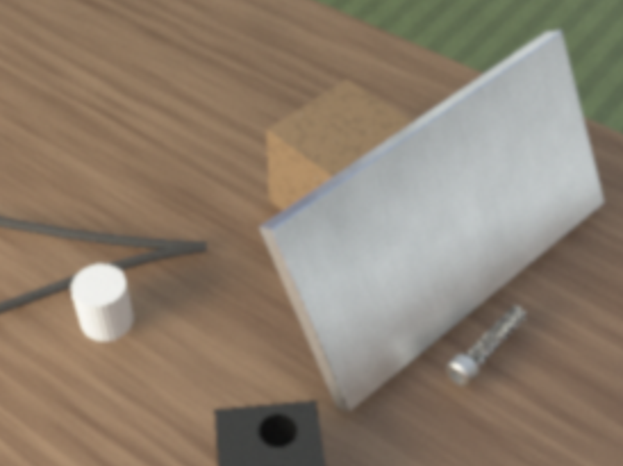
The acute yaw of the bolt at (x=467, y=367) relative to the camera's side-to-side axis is 49 deg.
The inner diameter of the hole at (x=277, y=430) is 0.6 inches.
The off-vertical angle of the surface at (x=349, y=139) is 90 deg.
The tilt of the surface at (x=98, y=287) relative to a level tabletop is 0 deg.
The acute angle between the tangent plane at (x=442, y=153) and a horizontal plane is 59 deg.
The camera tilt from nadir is 43 deg.
